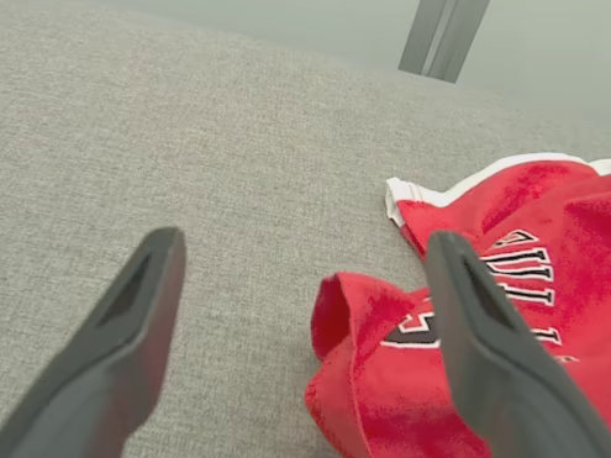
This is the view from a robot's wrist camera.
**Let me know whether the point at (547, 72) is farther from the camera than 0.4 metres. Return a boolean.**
True

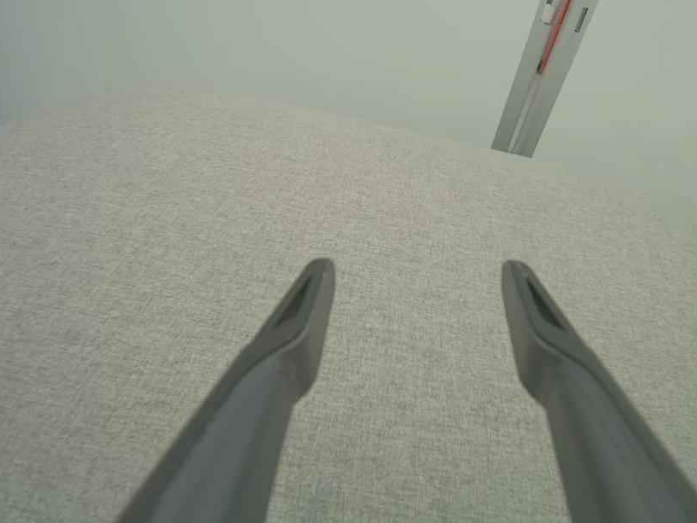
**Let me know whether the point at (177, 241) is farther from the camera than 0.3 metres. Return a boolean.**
False

